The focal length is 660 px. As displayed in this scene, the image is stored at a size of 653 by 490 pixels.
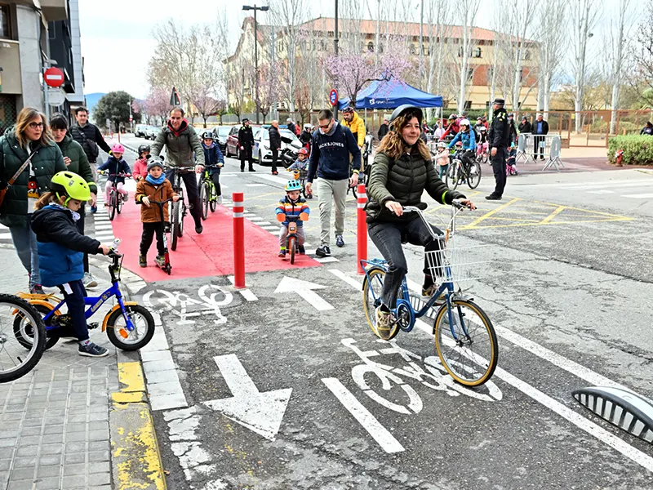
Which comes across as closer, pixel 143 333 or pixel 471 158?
pixel 143 333

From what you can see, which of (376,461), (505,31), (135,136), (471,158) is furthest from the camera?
(135,136)

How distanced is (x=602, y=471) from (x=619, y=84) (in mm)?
59352

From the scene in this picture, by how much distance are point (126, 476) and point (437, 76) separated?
62000 millimetres

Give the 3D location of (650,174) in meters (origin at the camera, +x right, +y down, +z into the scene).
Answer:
(10.66, -2.33, 21.89)

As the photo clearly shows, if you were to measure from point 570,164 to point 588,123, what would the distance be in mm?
14198

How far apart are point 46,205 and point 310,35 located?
175 feet

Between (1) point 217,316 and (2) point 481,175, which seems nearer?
(1) point 217,316

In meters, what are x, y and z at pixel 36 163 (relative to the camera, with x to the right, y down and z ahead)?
(-2.80, -0.78, 6.42)

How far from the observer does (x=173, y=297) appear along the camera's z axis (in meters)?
7.29

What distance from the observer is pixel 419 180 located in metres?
5.23

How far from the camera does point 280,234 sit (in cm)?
928

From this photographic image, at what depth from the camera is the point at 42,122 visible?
646 cm

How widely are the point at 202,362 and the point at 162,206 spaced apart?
356 cm

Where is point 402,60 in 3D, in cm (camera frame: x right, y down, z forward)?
(601, -1449, 5234)

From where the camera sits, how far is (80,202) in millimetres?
5242

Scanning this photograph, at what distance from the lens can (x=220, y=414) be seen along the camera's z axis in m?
4.39

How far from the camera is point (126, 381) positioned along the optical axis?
4.80 meters

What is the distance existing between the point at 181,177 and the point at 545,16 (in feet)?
164

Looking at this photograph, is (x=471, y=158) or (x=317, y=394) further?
(x=471, y=158)

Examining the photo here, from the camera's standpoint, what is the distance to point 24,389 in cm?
461

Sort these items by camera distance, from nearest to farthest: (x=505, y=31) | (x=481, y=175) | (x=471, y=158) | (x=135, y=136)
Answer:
(x=471, y=158) < (x=481, y=175) < (x=505, y=31) < (x=135, y=136)

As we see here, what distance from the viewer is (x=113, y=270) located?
528 cm
